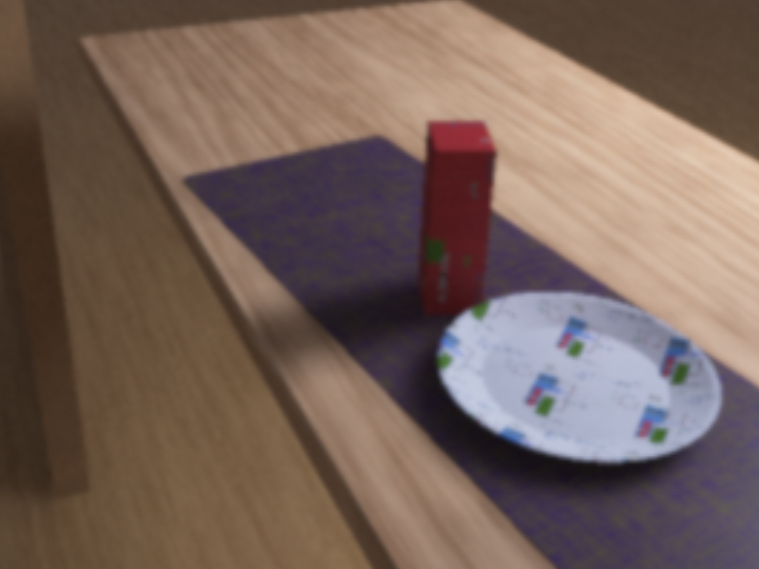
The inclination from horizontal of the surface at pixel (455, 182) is 90 deg.
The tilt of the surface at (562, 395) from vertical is 90 deg.
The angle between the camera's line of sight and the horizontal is 32 deg.
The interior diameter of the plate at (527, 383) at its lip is 172 millimetres.
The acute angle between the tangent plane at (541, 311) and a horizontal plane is 21 deg.
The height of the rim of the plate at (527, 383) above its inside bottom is 11 millimetres.
